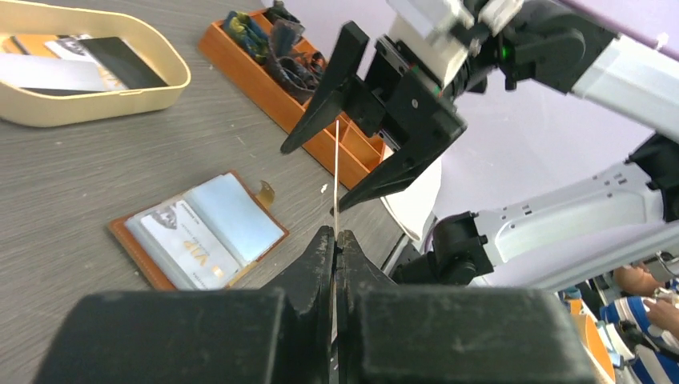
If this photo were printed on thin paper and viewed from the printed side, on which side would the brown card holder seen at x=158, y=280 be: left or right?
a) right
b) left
b
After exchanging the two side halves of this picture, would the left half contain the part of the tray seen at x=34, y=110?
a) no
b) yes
a
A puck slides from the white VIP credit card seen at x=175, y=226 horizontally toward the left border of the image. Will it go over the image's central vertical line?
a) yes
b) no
b
